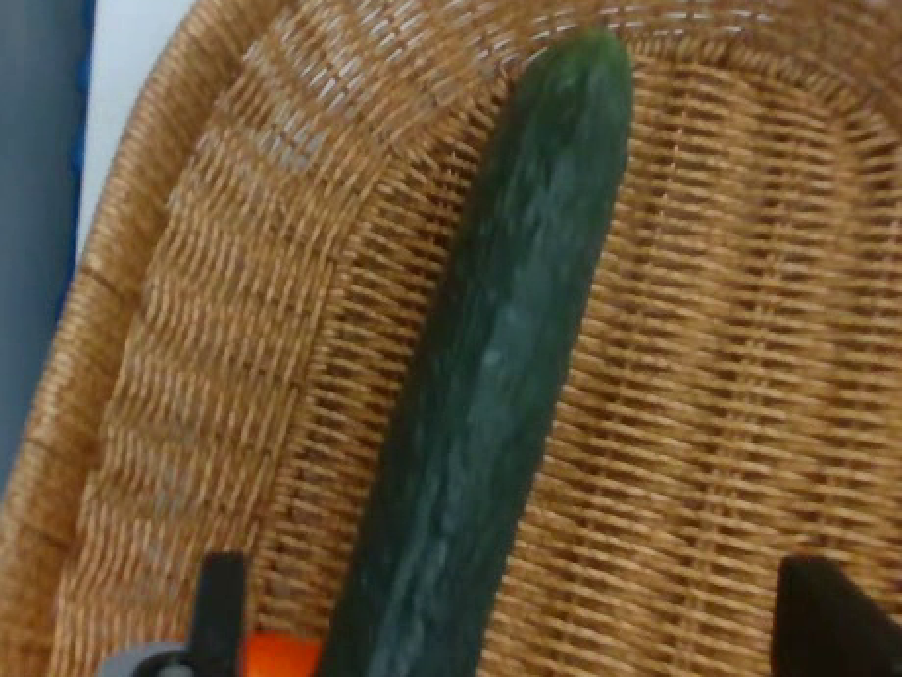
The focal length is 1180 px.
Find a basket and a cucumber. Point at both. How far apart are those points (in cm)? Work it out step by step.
Basket: pixel (744, 422), depth ≈ 31.5 cm
Cucumber: pixel (473, 415), depth ≈ 28.5 cm
Offset across the image ≈ 7.5 cm
Depth offset = 31.5 - 28.5 = 3.0 cm
Distance = √(offset across the image² + depth offset²) = √(7.5² + 3.0²) = 8.1 cm
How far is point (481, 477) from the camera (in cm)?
28.0
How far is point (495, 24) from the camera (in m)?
0.357
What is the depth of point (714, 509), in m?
0.312
